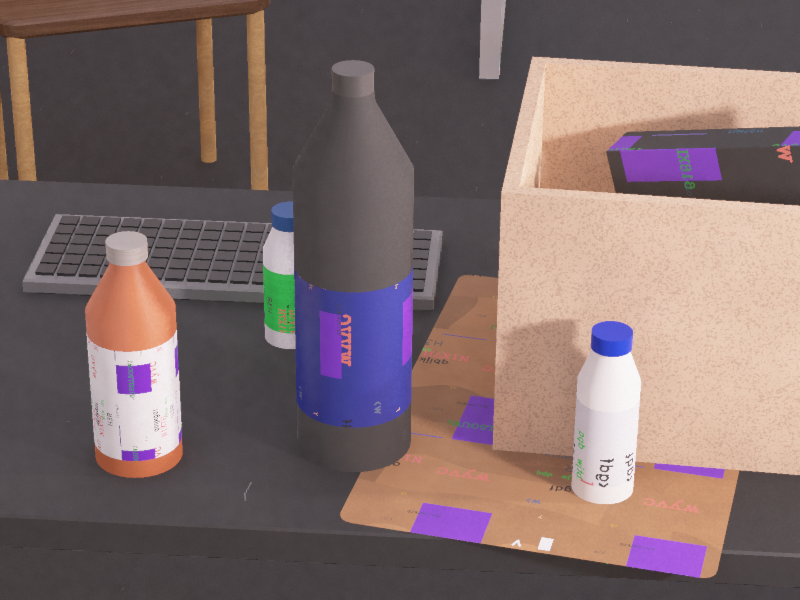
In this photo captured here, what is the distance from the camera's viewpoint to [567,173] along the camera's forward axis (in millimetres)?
1793

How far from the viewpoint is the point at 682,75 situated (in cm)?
173.7

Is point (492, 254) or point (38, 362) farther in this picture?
point (492, 254)

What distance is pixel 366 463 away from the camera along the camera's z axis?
160.9 centimetres

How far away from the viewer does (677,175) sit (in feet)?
5.541

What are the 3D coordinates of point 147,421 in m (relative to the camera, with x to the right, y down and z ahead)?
(-0.188, 0.090, 1.581)

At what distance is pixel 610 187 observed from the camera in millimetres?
1794

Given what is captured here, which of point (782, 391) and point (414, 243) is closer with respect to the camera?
point (782, 391)

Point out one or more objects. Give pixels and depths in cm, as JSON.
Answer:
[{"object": "bottle", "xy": [133, 364], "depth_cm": 155.5}]

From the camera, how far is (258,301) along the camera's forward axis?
183.9cm

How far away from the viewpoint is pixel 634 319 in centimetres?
156.9

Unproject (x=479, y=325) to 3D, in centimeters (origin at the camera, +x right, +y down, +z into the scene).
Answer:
(6.8, 2.2, 181.1)

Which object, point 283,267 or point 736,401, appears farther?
point 283,267

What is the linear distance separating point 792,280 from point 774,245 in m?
0.031

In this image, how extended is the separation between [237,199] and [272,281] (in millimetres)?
288

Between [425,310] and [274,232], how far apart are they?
16.9cm

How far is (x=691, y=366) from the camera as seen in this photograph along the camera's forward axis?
1581 mm

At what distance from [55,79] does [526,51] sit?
3.142 ft
